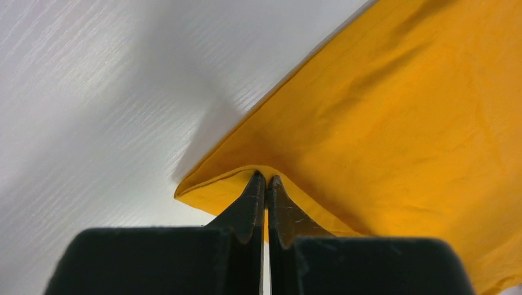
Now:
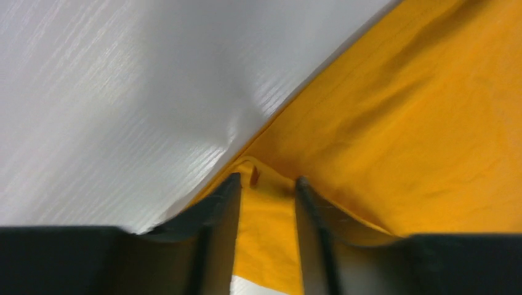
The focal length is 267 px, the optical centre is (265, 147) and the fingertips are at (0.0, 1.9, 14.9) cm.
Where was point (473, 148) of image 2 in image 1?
[457, 118]
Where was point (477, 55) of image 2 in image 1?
[466, 29]
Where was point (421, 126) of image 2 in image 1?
[418, 91]
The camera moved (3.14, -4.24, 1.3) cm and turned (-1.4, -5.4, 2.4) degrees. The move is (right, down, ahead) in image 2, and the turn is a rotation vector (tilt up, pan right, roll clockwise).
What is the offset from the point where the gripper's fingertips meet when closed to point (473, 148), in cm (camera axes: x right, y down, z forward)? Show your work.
In image 1: (457, 118)
Lens distortion: small
Corrected for the turn = (457, 118) rotated by (1.4, 5.4, -2.4) degrees = (497, 100)
Parallax in y = 100 - 148 = -48 px
Pixels from centre = 100 - 147 = -47 px
Depth = (focal length · move down - pixels from centre · move ahead) / parallax = (267 · (-4.24) - (-47) · 1.3) / (-48) = (-1132.08 - (-61.1)) / (-48) = -1070.98 / (-48) = 22.3 cm
Right of the camera ≈ 17.7 cm
Down from the camera ≈ 0.1 cm
Offset = (right, down, depth) - fingertips = (17.7, 0.1, 22.3) - (0.0, 1.9, 14.9) = (17.7, -1.8, 7.4) cm
Would closing now pinch that exact spot? no
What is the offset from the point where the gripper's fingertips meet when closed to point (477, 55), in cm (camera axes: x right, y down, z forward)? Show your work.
In image 1: (466, 29)
Lens distortion: small
Corrected for the turn = (466, 29) rotated by (1.4, 5.4, -2.4) degrees = (505, 1)
Parallax in y = 1 - 55 = -54 px
Pixels from centre = 1 - 147 = -146 px
Depth = (focal length · move down - pixels from centre · move ahead) / parallax = (267 · (-4.24) - (-146) · 1.3) / (-54) = (-1132.08 - (-189.8)) / (-54) = -942.28 / (-54) = 17.4 cm
Right of the camera ≈ 14.0 cm
Down from the camera ≈ -6.1 cm
Offset = (right, down, depth) - fingertips = (14.0, -6.1, 17.4) - (0.0, 1.9, 14.9) = (14.0, -8.0, 2.5) cm
Would closing now pinch that exact spot? no
